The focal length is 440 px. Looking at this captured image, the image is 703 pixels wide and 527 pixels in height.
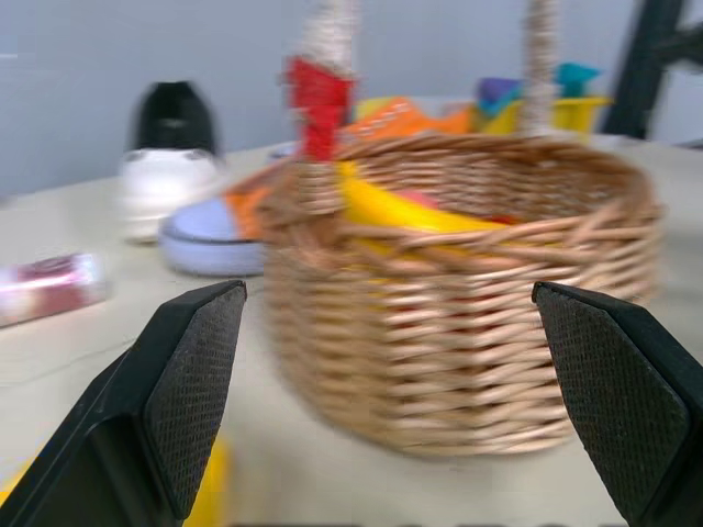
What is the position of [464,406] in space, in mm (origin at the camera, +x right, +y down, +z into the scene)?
(42, 53, 162)

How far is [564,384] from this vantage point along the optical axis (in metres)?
0.091

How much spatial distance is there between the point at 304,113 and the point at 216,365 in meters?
0.094

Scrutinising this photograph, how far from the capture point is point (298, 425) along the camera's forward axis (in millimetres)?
202

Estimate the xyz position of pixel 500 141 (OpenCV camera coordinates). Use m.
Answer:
(0.096, -0.081, 0.279)

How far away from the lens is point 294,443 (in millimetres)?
193

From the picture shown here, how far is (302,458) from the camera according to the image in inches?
7.32

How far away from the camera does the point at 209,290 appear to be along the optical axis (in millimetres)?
88

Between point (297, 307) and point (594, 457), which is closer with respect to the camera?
point (594, 457)

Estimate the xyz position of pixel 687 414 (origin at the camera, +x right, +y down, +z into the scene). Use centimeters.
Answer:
(4.5, 2.0, 5.8)

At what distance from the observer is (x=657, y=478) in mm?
62

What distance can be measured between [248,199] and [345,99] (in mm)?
210

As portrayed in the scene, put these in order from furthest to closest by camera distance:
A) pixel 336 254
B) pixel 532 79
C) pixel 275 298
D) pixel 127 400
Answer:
pixel 532 79 > pixel 275 298 > pixel 336 254 > pixel 127 400

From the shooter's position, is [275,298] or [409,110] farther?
[409,110]

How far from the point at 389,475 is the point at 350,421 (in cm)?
2.7

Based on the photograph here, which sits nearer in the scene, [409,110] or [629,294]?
[629,294]

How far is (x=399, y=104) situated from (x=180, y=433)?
1.620ft

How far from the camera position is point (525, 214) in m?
0.282

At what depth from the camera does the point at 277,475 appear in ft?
0.584

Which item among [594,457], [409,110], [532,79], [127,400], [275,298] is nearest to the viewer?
[127,400]

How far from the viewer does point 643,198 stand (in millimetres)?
169

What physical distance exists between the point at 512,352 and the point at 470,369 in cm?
1.6

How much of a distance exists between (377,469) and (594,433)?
119 millimetres
